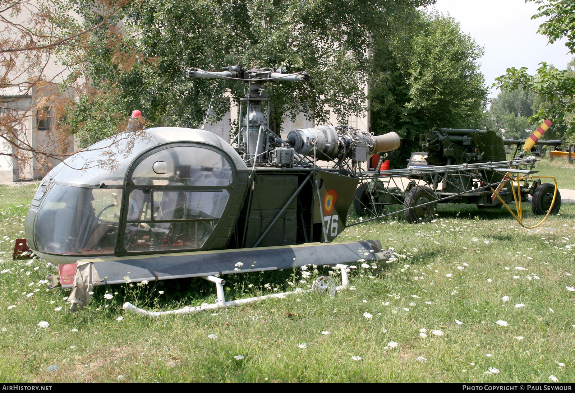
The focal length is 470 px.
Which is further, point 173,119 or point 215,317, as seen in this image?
point 173,119

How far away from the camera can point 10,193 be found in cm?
1499

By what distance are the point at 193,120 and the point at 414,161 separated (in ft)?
23.0

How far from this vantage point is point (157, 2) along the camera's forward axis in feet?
37.3

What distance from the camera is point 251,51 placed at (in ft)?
37.2

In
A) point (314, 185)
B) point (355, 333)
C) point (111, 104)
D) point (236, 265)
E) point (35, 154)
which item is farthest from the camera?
point (111, 104)

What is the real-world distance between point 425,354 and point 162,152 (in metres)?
3.15

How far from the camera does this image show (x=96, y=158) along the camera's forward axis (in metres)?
4.84

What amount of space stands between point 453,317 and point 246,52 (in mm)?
8685

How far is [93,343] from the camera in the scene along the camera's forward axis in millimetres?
3828

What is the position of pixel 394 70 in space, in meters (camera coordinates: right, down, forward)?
(6.64, -7.77, 29.05)

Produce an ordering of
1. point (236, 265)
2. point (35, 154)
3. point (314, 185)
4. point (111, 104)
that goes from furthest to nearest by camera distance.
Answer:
point (111, 104)
point (314, 185)
point (236, 265)
point (35, 154)

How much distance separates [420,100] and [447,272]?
882 inches

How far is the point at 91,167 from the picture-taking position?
470 cm

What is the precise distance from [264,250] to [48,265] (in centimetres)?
278

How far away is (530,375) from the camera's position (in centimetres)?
349

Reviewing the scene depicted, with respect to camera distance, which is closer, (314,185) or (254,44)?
(314,185)

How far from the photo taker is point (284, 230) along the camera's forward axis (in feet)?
19.7

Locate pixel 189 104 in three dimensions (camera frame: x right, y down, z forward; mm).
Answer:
(-2455, -2310, 11812)

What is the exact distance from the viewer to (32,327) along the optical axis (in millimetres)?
4152

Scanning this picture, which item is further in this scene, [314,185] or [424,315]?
[314,185]

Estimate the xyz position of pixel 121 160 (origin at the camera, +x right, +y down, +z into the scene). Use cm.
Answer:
(-166, -37, 471)

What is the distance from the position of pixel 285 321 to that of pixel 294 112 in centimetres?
1004
